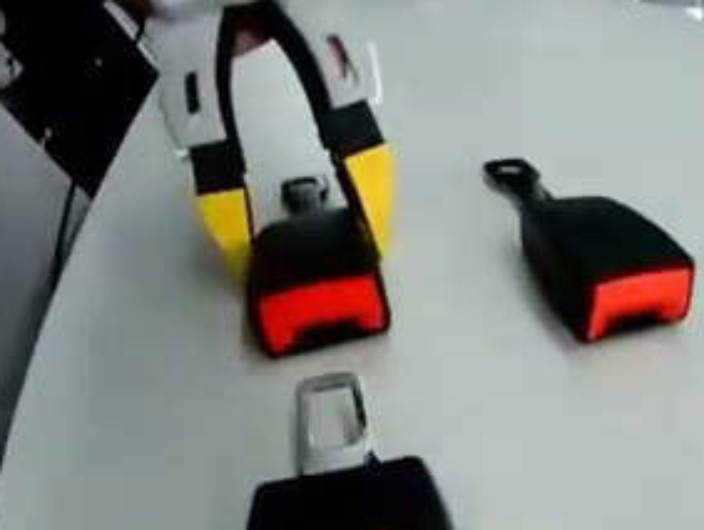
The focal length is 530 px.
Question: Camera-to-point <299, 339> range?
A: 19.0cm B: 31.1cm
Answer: A: 19.0cm

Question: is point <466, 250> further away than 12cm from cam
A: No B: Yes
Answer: B: Yes

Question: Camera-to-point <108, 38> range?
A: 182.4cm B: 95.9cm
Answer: B: 95.9cm

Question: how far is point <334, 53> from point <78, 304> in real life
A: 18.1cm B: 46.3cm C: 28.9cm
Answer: A: 18.1cm

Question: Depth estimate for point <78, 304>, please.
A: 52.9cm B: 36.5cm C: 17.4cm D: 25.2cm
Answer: D: 25.2cm

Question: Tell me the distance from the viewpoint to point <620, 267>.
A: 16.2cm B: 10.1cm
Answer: A: 16.2cm

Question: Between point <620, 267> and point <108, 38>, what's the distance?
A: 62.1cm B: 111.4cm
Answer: B: 111.4cm

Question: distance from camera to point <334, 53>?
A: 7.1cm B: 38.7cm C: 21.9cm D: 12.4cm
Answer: C: 21.9cm

